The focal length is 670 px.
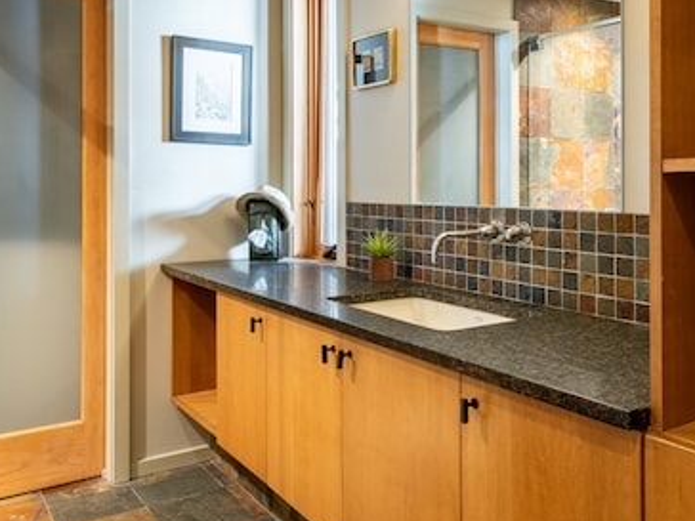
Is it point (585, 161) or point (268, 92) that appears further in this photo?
point (268, 92)

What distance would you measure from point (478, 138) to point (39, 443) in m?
2.16

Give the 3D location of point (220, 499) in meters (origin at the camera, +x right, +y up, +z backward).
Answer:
(-0.51, -0.96, -2.78)

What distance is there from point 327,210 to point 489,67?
125 centimetres

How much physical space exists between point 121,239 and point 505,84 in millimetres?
1707

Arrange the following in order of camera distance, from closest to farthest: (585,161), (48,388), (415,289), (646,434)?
(646,434) → (585,161) → (415,289) → (48,388)

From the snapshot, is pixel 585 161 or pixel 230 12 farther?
pixel 230 12

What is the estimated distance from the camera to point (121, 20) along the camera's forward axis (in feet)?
9.08

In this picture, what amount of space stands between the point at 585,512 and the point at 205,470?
218cm

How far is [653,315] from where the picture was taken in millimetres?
1152

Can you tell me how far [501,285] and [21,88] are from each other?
2.05 metres

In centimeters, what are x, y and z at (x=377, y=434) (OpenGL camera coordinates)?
(8, -44, -175)

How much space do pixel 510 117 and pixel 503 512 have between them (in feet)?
3.91

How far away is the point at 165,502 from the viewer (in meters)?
2.75

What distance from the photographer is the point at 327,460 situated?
1.97m

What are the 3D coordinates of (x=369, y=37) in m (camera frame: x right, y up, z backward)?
(0.09, 0.89, -2.62)

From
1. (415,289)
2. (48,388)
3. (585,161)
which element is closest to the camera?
(585,161)

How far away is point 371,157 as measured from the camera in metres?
2.69

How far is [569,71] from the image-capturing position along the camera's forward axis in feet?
6.16

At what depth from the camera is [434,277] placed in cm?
239

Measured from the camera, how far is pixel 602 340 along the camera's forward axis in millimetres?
1557

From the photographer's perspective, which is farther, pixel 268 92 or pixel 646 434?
pixel 268 92

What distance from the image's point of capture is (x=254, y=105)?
317 centimetres
